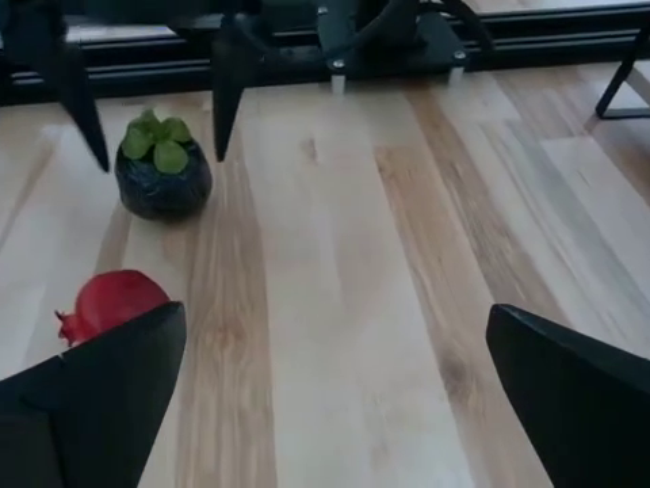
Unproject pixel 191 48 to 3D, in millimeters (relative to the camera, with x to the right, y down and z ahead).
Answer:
(-124, -182, 402)

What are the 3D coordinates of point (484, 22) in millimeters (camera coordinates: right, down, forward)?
(154, -215, 436)

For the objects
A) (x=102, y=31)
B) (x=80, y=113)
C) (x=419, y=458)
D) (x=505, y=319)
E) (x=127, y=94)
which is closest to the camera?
(x=505, y=319)

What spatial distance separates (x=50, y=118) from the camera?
0.363m

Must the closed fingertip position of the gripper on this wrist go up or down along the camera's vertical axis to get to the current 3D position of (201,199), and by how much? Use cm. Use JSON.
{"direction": "up", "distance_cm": 4.8}

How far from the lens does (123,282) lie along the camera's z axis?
213 millimetres

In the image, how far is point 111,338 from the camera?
0.080 metres

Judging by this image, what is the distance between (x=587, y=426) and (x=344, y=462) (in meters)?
0.143

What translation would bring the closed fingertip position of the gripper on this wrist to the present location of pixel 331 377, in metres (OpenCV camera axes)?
(-0.001, 0.049, 0.115)

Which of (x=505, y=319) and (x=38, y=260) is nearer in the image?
(x=505, y=319)

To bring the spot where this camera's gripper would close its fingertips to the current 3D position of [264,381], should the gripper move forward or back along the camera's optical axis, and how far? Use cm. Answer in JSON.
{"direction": "forward", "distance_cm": 11.2}

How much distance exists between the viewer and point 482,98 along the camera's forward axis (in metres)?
0.389

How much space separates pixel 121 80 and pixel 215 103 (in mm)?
177

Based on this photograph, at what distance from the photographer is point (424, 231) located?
29.0cm

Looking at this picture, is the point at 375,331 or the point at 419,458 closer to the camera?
the point at 419,458

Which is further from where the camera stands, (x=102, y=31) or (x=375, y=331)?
(x=102, y=31)

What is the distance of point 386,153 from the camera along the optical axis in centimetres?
33.9

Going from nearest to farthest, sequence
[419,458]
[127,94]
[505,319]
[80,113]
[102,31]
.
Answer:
[505,319] → [419,458] → [80,113] → [127,94] → [102,31]

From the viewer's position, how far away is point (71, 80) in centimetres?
22.0

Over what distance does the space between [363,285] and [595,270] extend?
0.140 meters

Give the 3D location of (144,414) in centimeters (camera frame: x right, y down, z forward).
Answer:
(-3.5, 3.3, 8.3)

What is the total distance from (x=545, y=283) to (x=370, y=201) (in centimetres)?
11.9

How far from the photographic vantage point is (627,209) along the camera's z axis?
0.306 m

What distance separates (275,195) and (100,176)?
134 mm

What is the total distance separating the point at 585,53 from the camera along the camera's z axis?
0.422 metres

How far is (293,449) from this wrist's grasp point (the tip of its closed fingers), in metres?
0.120

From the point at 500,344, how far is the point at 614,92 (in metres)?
0.342
